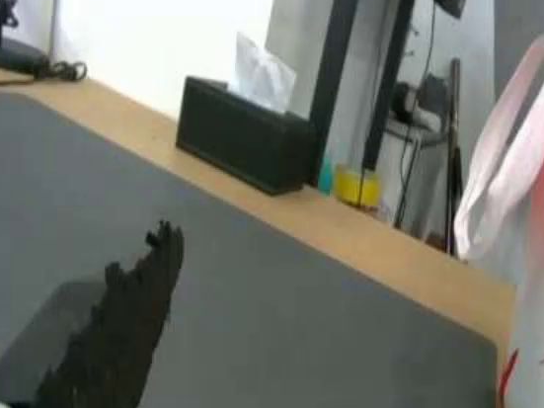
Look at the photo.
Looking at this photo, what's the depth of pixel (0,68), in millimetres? 1002 mm
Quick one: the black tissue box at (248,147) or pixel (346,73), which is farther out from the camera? pixel (346,73)
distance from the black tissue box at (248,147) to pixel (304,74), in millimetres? 330 mm
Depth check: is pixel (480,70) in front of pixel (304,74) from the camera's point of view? nope
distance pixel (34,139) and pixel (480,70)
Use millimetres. 2540 mm
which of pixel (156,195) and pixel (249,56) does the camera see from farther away pixel (249,56)
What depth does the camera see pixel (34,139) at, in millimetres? 709 mm
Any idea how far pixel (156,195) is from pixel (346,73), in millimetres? 685 mm
